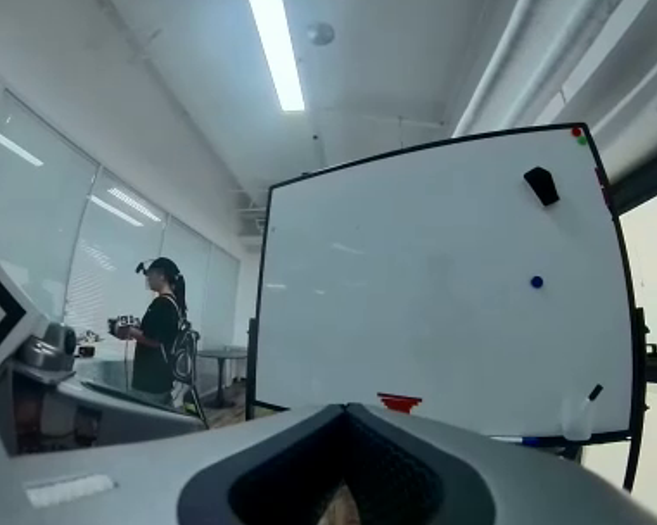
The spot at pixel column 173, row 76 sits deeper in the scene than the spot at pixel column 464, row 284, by 5 feet.
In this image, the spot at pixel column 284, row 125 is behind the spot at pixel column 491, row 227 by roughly 7 feet.
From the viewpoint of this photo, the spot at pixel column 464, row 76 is 6 feet away.
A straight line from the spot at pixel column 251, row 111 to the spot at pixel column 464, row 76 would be 7 feet long.
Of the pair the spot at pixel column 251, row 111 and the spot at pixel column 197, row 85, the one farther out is the spot at pixel column 251, row 111.
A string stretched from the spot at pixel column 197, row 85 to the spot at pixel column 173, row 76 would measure 1 foot.
